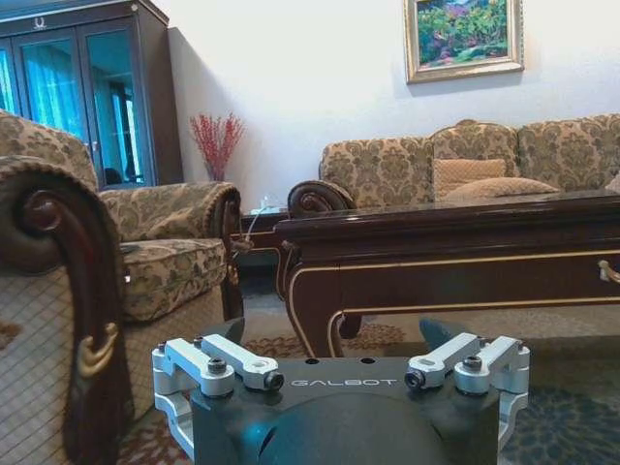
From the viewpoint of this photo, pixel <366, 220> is 757 mm away.
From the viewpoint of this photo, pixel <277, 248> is 2193 mm away.
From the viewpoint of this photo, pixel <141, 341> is 994 mm away.
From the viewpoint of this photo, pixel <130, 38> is 2660 mm away.
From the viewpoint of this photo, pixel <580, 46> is 2639 mm away.
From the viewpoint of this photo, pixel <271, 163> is 3018 mm away.
